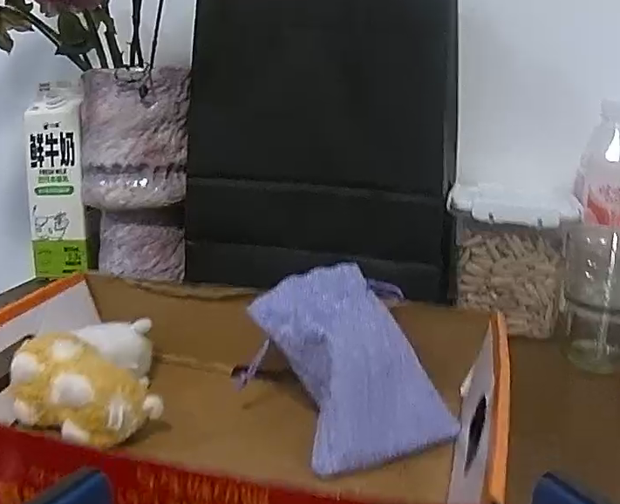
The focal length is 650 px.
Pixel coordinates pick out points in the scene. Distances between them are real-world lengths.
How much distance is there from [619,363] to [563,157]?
8.95 inches

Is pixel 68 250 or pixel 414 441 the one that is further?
pixel 68 250

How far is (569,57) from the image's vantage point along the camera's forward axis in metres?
0.60

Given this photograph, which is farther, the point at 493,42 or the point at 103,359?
the point at 493,42

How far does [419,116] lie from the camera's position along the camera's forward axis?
0.55 m

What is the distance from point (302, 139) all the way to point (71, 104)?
0.29m

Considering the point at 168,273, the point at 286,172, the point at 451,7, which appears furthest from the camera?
the point at 168,273

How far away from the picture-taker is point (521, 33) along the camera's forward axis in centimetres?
61.1

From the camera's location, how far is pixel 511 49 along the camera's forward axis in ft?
2.03

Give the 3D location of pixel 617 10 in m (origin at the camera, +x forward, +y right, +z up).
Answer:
(0.573, 0.306, 0.251)

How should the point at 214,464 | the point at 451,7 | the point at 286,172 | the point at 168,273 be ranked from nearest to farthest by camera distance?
the point at 214,464, the point at 451,7, the point at 286,172, the point at 168,273

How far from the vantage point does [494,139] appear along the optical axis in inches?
25.44

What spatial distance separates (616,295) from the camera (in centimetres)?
52.4

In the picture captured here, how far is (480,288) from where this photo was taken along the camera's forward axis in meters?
0.57

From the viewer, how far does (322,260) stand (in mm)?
610

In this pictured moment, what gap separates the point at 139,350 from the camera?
1.488 ft

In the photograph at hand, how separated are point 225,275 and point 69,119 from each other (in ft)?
0.86

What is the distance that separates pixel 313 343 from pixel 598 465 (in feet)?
0.65

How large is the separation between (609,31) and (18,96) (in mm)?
741

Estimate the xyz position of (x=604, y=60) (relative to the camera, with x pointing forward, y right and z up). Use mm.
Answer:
(590, 294, 200)

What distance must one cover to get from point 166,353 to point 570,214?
363 millimetres

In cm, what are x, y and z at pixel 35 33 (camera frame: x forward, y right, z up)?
(79.2, -37.0, 30.3)

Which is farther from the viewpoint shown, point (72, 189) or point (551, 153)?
point (72, 189)
